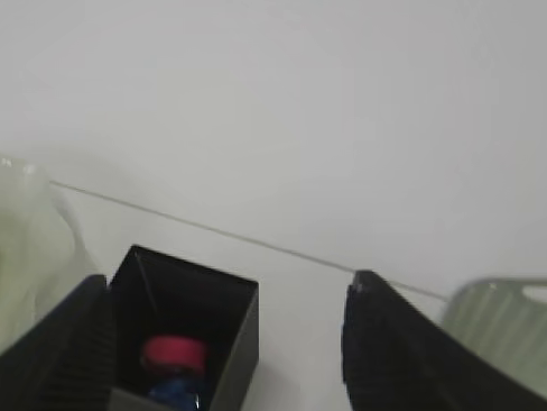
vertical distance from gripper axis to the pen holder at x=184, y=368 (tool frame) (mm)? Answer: Down by 150 millimeters.
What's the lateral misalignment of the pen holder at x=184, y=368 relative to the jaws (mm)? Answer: Left by 21 millimeters.
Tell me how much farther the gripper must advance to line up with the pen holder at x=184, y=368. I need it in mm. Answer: About 132 millimeters.
